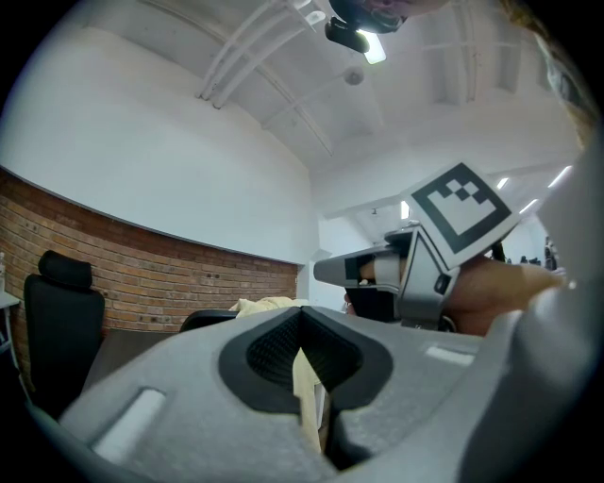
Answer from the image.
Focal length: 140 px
> How far back from the lens is the spot at (355,169) (metres)? Number only.
1.84
> At what distance from the camera does the draped garment at (270,305) appear (metres)? Number only.
0.26
> Estimate the true distance between the spot at (183,263) and the draped garment at (270,305). [metres] Number only.
1.03
> Need to know if the spot at (227,224) is further from the camera than the spot at (408,174). Answer yes or no.
No.
> How far is the spot at (423,184) from where the picture was taken (metres)? Number only.
0.08
> what is distance of the spot at (276,208) to the camera
[metres] Number only.
1.59
> Where along the depth axis is the spot at (330,171), counting from the camera (metres)? Number only.
2.08
